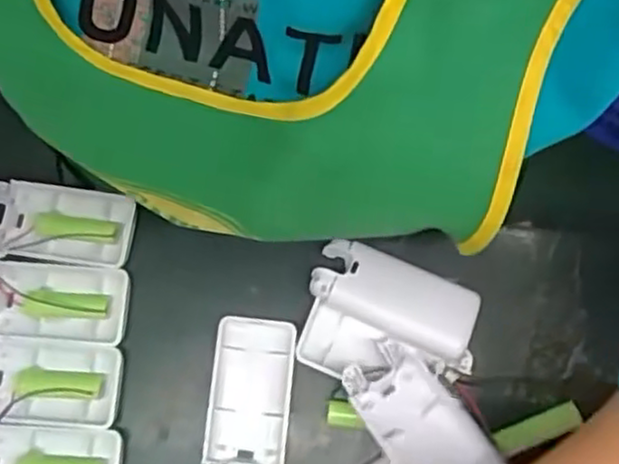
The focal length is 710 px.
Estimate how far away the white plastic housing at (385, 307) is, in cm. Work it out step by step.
Opposite edges: (313, 269), (469, 340)
Physical size ~ 9.9 cm
Apparent size = sqrt((469 - 313)**2 + (340 - 269)**2) = 171 px
Depth = focal length * physical size / apparent size = 710 * 9.9 / 171 = 41.1 cm
